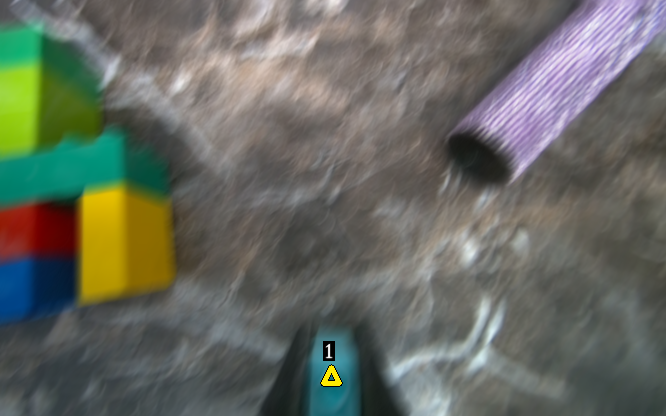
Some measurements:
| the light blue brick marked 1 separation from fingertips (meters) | 0.023 |
